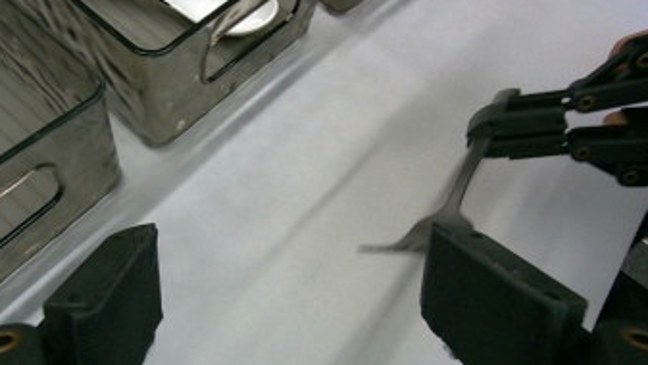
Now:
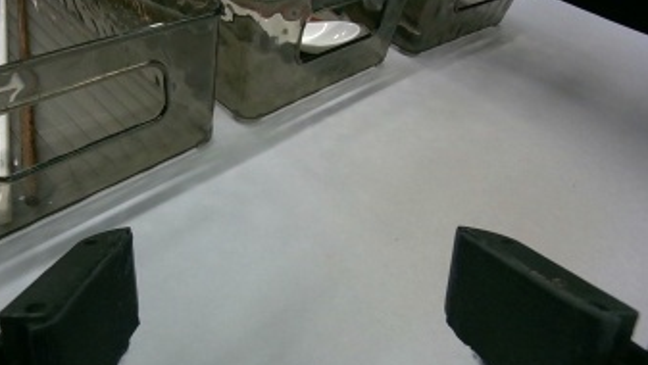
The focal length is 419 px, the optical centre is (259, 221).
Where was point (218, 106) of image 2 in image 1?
[125, 132]
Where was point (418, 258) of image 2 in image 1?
[331, 293]
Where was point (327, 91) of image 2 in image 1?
[246, 85]
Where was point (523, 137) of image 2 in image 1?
[445, 122]
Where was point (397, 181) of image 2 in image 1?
[316, 203]
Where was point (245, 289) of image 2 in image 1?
[172, 357]
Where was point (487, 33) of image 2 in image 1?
out of view
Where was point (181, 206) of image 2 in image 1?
hidden
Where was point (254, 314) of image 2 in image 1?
out of view
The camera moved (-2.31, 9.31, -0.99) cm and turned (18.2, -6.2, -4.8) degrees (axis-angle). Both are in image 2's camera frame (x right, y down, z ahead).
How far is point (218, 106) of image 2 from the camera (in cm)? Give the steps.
Match in image 1: (125, 132)
Lens distortion: small
Corrected for the turn = (125, 132) rotated by (-18.2, 6.2, 4.8) degrees = (178, 259)
Disparity in y = 259 - 106 = 153 px
Pixels from centre = 259 - 221 = 38 px
Depth = (focal length * move down - pixels from centre * move ahead) / disparity = (419 * 9.31 - 38 * (-0.99)) / 153 = (3900.89 - (-37.62)) / 153 = 3938.51 / 153 = 25.7 cm
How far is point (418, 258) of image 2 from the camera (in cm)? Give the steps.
Match in image 1: (331, 293)
Lens distortion: small
Corrected for the turn = (331, 293) rotated by (-18.2, 6.2, 4.8) degrees = (377, 457)
Disparity in y = 457 - 258 = 199 px
Pixels from centre = 457 - 221 = 236 px
Depth = (focal length * move down - pixels from centre * move ahead) / disparity = (419 * 9.31 - 236 * (-0.99)) / 199 = (3900.89 - (-233.64)) / 199 = 4134.53 / 199 = 20.8 cm
